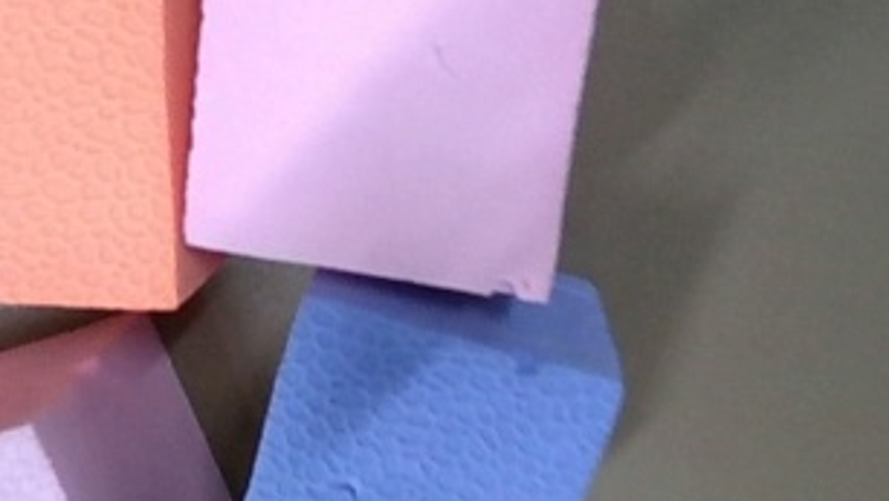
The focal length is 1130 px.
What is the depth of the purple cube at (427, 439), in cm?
20.0
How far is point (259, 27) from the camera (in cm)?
18.1
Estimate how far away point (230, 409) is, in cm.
26.4
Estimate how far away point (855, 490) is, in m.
0.269
